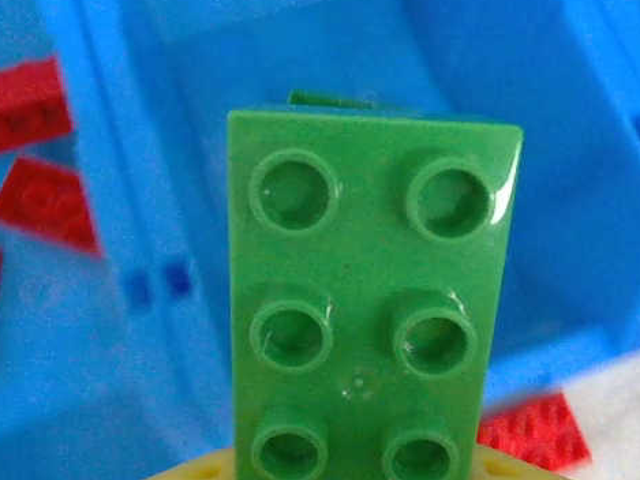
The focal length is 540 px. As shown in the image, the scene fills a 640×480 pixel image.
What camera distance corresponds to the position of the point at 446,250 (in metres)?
0.064

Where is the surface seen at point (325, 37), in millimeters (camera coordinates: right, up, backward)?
(3, 107, -291)

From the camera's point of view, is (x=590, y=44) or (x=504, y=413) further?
(x=504, y=413)

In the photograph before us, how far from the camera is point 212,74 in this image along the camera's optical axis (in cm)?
28.5

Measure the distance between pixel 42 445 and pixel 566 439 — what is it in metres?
0.229

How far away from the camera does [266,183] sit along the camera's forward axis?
63 mm

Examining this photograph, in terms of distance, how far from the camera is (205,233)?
19.2 cm

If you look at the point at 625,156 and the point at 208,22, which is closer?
the point at 625,156

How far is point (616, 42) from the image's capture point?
0.164 metres

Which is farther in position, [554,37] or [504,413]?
[504,413]

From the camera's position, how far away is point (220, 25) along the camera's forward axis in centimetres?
29.1

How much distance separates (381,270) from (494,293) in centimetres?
1.4

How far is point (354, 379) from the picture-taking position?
67 mm

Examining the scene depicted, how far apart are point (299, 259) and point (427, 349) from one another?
2.0 cm

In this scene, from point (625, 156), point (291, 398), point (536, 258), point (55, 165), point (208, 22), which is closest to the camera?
point (291, 398)

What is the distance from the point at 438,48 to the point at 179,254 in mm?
180

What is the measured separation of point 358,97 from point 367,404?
0.234m

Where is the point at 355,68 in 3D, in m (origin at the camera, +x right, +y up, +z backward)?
(0.019, 0.089, -0.286)

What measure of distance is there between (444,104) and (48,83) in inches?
7.39

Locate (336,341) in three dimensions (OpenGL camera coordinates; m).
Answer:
(0.002, -0.013, -0.067)

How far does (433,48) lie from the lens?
0.891 feet

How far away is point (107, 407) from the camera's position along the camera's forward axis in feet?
0.786

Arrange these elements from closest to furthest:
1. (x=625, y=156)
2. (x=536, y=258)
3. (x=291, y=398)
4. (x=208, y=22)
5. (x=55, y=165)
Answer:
1. (x=291, y=398)
2. (x=625, y=156)
3. (x=536, y=258)
4. (x=55, y=165)
5. (x=208, y=22)
